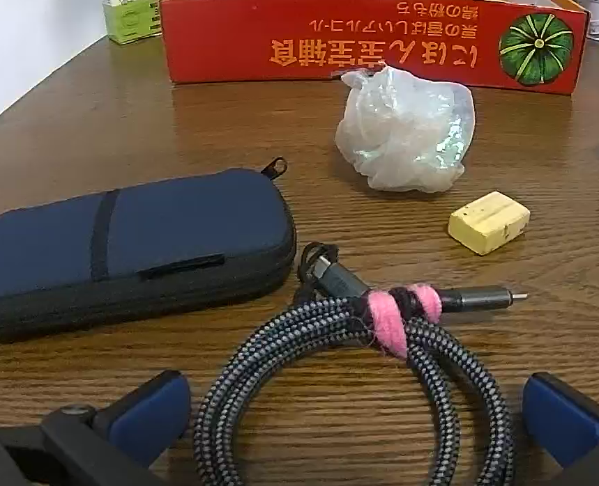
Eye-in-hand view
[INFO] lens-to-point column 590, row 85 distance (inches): 15.1
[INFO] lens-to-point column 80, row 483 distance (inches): 3.0
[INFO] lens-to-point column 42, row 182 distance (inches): 11.3
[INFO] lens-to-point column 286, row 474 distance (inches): 5.3
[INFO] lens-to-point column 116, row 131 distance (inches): 13.3
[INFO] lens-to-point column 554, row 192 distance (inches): 9.6
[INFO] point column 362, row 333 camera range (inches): 6.4
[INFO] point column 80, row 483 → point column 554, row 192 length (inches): 9.7
